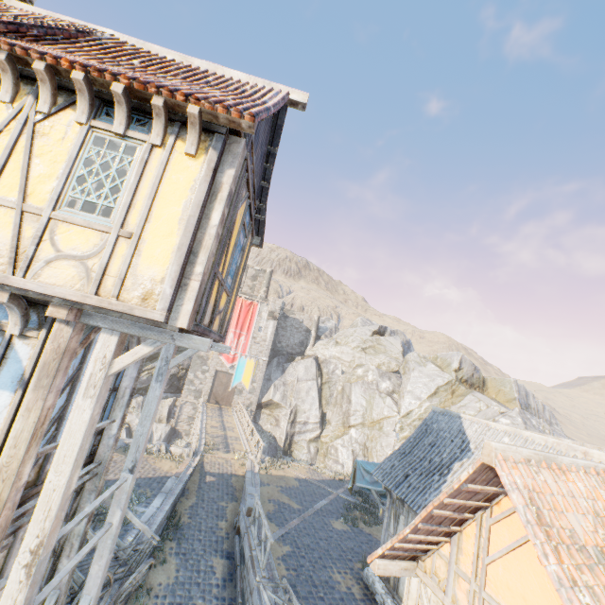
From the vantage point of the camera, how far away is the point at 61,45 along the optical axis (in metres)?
5.32

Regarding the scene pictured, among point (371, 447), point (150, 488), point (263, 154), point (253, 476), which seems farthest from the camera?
point (371, 447)

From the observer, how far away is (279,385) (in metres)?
39.8

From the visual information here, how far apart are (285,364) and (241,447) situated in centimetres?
1981

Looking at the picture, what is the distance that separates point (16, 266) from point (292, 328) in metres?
40.4

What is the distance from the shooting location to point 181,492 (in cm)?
1477

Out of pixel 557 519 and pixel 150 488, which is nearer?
pixel 557 519

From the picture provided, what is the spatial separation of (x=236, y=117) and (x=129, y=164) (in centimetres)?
165

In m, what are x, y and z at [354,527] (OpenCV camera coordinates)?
(2.47, 10.78, 14.52)

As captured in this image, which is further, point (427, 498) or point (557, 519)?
point (427, 498)

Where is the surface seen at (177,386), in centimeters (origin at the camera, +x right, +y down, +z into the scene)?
(-1544, 1031, 3728)

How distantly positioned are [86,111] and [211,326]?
12.0 feet

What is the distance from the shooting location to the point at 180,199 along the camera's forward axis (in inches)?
168

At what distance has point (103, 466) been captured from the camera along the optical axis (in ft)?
20.6

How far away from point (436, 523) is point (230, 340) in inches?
1364

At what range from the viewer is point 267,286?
4553cm

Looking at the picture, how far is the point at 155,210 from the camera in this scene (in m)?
4.19

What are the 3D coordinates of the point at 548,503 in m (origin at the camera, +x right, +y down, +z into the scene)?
(3.36, 2.74, 4.12)

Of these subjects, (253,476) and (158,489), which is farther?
(253,476)

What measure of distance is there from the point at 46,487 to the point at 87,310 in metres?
2.25

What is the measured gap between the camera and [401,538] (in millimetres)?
5582

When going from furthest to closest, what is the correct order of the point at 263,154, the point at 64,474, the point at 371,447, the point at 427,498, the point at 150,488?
the point at 371,447 → the point at 150,488 → the point at 427,498 → the point at 263,154 → the point at 64,474

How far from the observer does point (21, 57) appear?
400 centimetres
